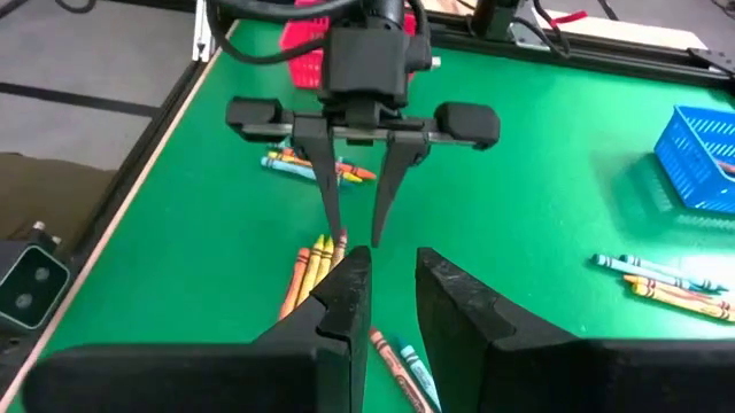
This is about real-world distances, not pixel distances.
The distance separating the spot at pixel 496,161 and the spot at pixel 493,184 is roughly 3 centimetres.
The estimated distance from the spot at pixel 121,131 to the spot at pixel 425,382 is 163 centimetres.
A string stretched from the spot at pixel 678,243 to the spot at pixel 203,195 would measure 45 centimetres.
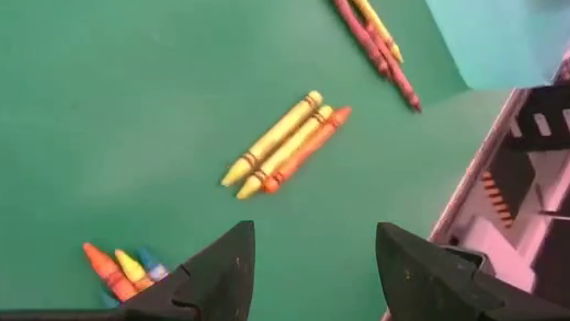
The distance separating the spot at pixel 163,287 and the spot at pixel 82,9 is roughly 17 centimetres.
The estimated distance from the spot at pixel 216,110 to the spot at pixel 337,35 is 11 centimetres.
A string stretched from the spot at pixel 191,180 to the spot at pixel 304,206 would measure 8 centimetres.
